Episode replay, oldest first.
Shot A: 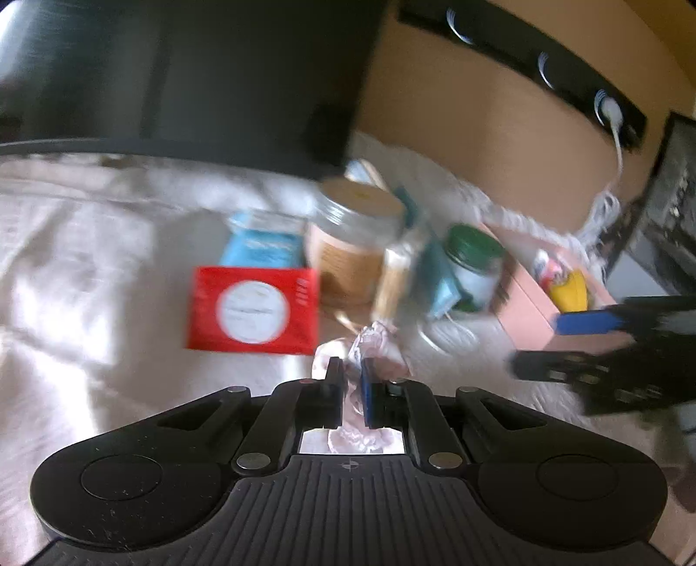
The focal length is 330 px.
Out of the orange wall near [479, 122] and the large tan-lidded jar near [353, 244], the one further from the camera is the orange wall.
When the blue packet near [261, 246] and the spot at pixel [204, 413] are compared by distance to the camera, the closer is the spot at pixel [204, 413].
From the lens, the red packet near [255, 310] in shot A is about 23.6 cm away.
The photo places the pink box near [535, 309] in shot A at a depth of 29.1 cm.
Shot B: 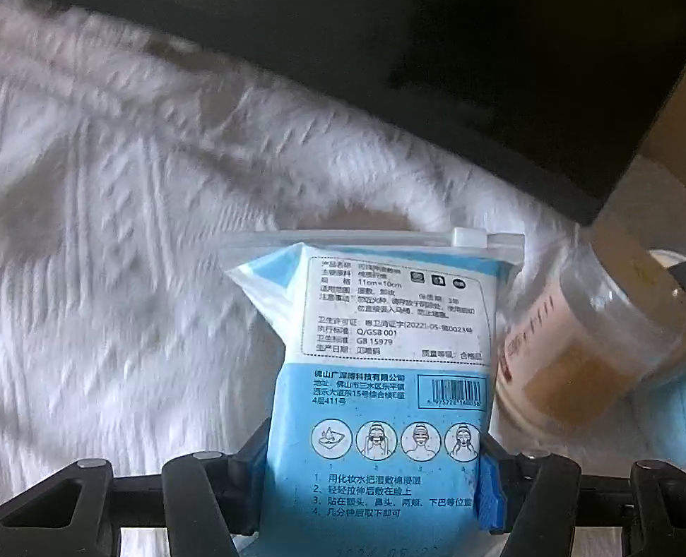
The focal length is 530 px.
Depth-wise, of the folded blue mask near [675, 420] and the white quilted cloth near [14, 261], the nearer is the white quilted cloth.
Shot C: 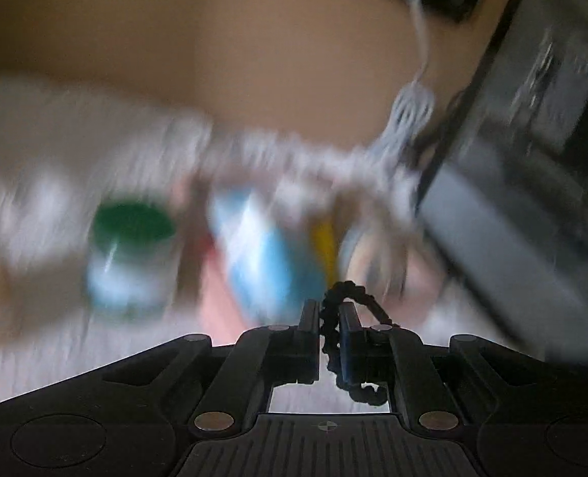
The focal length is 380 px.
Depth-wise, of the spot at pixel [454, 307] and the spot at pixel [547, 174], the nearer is the spot at pixel [547, 174].
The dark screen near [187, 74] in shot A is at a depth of 24.2 cm.
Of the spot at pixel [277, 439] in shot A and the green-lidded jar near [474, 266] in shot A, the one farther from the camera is the green-lidded jar near [474, 266] in shot A.
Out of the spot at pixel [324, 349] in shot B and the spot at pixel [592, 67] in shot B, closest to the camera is the spot at pixel [324, 349] in shot B.
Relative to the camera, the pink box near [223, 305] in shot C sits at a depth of 27.0 cm.
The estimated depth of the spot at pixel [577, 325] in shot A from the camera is 21.2 cm.
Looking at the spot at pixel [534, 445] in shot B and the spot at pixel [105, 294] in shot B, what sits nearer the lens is the spot at pixel [105, 294] in shot B.
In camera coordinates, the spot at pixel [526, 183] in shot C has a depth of 36.2 cm.
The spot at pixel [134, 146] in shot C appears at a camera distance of 34.2 cm.
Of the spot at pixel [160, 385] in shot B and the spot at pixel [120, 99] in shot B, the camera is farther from the spot at pixel [120, 99] in shot B.
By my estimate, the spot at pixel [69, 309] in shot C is 26.4 cm from the camera.
